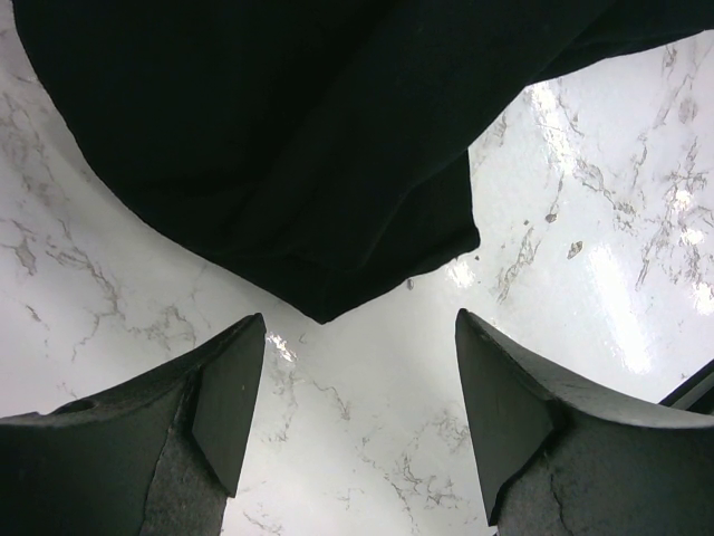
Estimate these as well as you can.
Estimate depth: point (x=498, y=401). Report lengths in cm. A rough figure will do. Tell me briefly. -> Point (x=498, y=401) appears at a camera distance of 10 cm.
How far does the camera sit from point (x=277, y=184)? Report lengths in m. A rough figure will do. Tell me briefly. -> Along the camera's viewing axis, point (x=277, y=184) is 0.16 m out.
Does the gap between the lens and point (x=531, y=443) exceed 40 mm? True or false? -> true
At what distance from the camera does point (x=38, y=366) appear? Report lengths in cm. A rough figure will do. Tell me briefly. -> Point (x=38, y=366) sits 17 cm from the camera.
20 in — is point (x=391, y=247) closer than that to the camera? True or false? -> true
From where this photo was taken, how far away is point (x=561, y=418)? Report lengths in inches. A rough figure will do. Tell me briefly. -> Point (x=561, y=418) is at a depth of 3 in.
